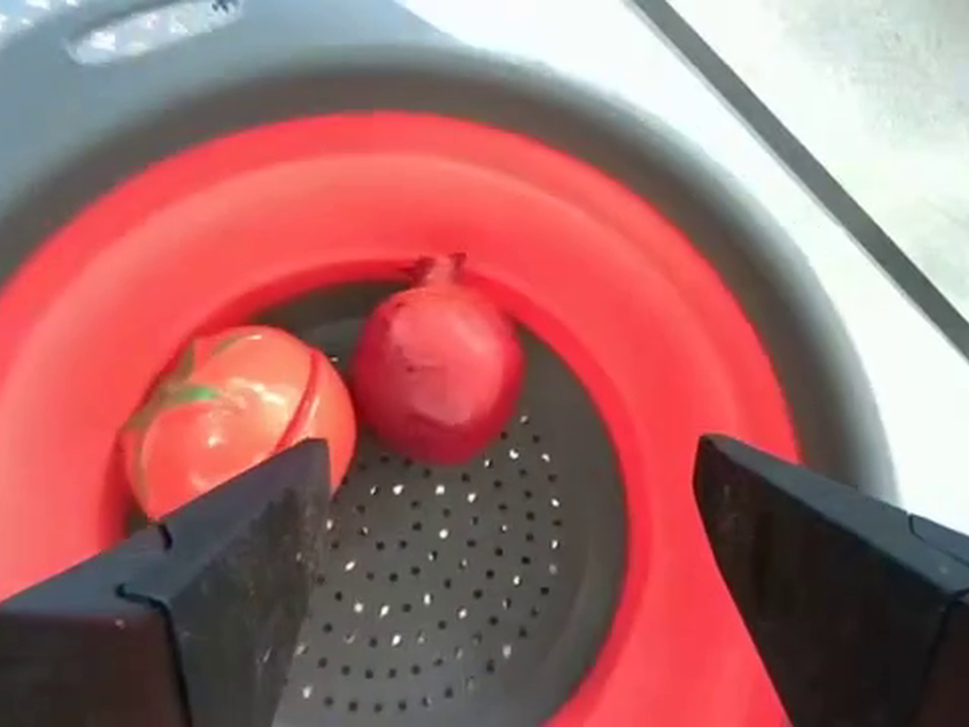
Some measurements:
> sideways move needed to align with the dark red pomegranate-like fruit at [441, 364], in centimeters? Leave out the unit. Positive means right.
-1.7
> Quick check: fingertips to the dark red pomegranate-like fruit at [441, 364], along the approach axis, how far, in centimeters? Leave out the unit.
5.5
